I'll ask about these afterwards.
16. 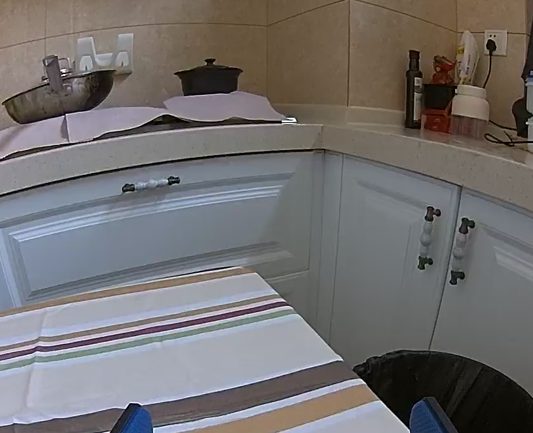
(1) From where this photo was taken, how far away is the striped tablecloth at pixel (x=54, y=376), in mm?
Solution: 313 mm
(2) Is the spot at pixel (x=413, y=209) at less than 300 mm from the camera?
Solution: No
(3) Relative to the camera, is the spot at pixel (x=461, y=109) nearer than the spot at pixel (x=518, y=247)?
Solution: No
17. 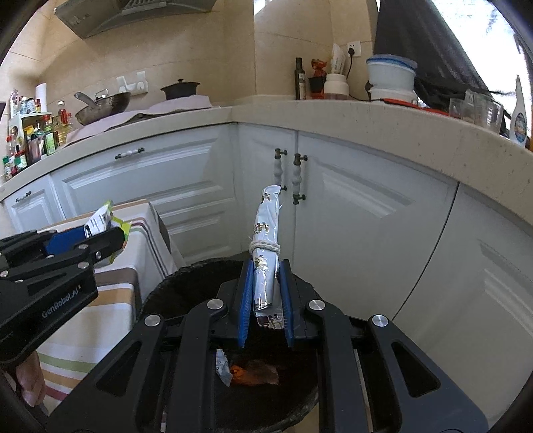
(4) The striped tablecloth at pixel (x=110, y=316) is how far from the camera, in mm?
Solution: 150 mm
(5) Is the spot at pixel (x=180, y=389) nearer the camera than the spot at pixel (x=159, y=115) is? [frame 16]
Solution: Yes
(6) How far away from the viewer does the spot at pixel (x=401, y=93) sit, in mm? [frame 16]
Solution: 1056 mm
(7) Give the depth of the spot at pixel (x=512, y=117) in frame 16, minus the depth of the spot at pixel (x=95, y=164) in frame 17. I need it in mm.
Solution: 424 mm
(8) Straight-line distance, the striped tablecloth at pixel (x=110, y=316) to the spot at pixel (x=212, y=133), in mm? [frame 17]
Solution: 699 mm
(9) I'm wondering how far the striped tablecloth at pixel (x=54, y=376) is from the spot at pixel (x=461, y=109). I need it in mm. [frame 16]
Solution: 1076 mm
